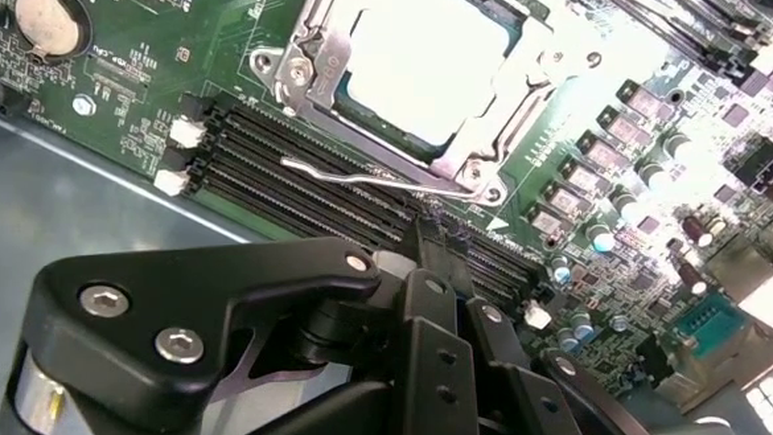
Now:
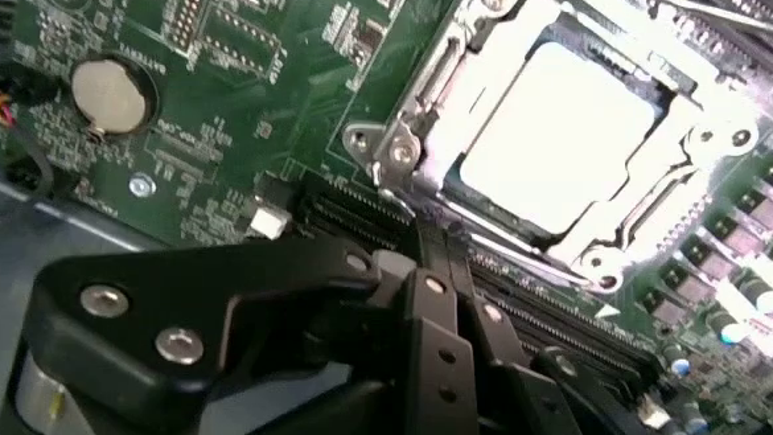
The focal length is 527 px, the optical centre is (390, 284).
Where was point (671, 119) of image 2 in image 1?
[525, 41]
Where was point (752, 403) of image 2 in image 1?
[637, 314]
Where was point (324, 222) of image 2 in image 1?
[237, 136]
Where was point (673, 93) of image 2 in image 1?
[525, 17]
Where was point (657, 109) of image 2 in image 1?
[512, 31]
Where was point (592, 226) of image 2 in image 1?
[469, 141]
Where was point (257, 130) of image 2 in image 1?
[177, 54]
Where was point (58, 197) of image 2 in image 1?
[12, 113]
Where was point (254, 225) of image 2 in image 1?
[172, 135]
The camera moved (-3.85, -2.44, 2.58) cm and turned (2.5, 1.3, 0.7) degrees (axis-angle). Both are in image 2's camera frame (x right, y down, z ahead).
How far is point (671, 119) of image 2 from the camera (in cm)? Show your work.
Same point in image 1: (525, 41)
Lens distortion: small
With the camera's turn undone = (525, 41) rotated by (-2.5, -1.3, -0.7) degrees = (507, 68)
Shift in x = 507 - 671 = -164 px
Pixels from centre = 507 - 390 = 117 px
Depth = (focal length * move right - pixels from centre * move ahead) / shift = (527 * (-3.85) - 117 * 2.58) / (-164) = (-2028.95 - 301.86) / (-164) = -2330.81 / (-164) = 14.2 cm
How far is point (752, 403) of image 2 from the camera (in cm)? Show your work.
Same point in image 1: (637, 314)
Lens distortion: small
With the camera's turn undone = (637, 314) rotated by (-2.5, -1.3, -0.7) degrees = (624, 334)
Shift in x = 624 - 752 = -128 px
Pixels from centre = 624 - 390 = 234 px
Depth = (focal length * move right - pixels from centre * move ahead) / shift = (527 * (-3.85) - 234 * 2.58) / (-128) = (-2028.95 - 603.72) / (-128) = -2632.67 / (-128) = 20.6 cm
